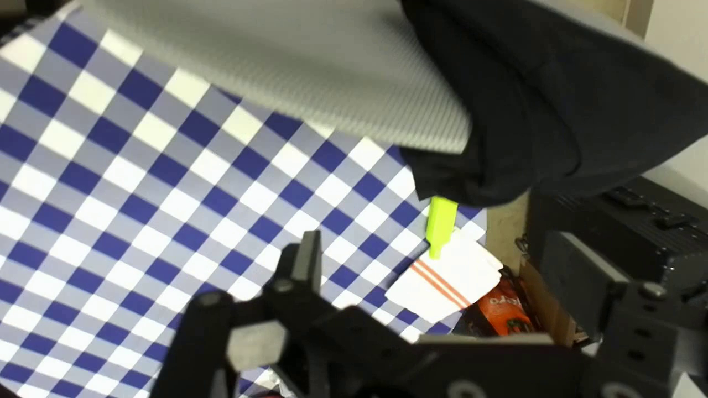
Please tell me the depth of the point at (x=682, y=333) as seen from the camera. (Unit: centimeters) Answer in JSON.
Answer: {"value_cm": 11.1}
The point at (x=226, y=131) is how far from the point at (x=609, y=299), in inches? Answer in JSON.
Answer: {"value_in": 21.1}
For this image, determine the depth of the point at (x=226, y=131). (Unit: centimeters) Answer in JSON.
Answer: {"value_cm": 57.4}
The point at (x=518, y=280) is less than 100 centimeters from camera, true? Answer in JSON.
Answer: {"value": false}
